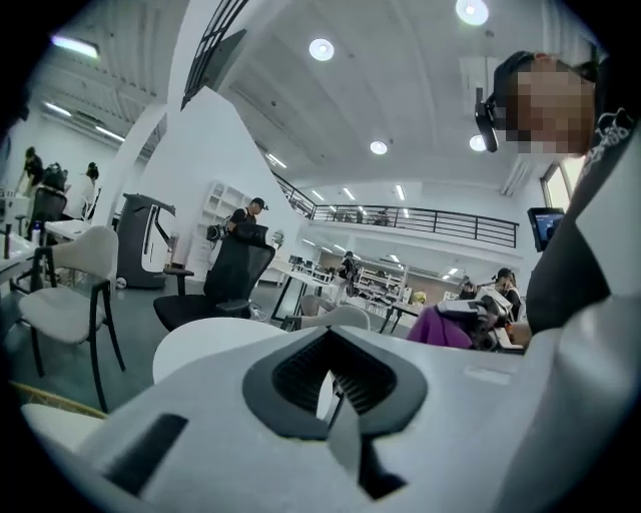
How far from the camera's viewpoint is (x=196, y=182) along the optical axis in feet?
6.869

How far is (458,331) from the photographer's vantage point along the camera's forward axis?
17.9 centimetres

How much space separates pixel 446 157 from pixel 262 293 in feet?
20.041

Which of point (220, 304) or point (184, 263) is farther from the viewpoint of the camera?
point (184, 263)

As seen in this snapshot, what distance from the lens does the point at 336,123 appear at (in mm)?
3806

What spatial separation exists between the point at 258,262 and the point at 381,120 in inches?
189.95

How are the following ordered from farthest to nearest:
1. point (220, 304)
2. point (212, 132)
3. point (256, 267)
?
point (212, 132) → point (256, 267) → point (220, 304)

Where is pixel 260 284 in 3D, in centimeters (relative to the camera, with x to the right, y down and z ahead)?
(-158.6, 74.3, 356.2)

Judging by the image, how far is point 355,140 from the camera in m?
4.246

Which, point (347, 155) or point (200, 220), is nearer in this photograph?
point (200, 220)

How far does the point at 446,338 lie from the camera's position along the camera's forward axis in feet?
0.612

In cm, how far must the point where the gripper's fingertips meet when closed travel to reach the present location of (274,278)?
408.7

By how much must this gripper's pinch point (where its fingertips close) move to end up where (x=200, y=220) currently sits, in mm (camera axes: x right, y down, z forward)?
(-2285, -667, 2186)

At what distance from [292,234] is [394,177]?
147.43 inches

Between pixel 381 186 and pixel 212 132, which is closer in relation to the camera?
pixel 212 132

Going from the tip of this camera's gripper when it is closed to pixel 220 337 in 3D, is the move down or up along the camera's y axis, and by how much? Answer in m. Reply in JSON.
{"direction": "down", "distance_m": 0.214}

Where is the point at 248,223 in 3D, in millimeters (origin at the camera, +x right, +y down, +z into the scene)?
(-633, -254, 1175)

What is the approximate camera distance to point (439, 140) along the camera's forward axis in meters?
2.990

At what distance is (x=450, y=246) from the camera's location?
3.414 meters

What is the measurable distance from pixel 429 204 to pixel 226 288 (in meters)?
5.337

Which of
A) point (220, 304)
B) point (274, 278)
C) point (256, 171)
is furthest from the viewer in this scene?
point (274, 278)

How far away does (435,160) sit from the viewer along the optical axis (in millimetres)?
3497

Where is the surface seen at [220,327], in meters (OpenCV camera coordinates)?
(-0.364, 0.256, 0.439)

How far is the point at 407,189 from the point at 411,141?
1510mm

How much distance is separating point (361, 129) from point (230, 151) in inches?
146.10

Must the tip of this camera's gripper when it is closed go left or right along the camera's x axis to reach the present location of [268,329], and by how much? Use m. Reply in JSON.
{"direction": "left", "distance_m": 0.233}

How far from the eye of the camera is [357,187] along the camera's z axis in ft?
17.391
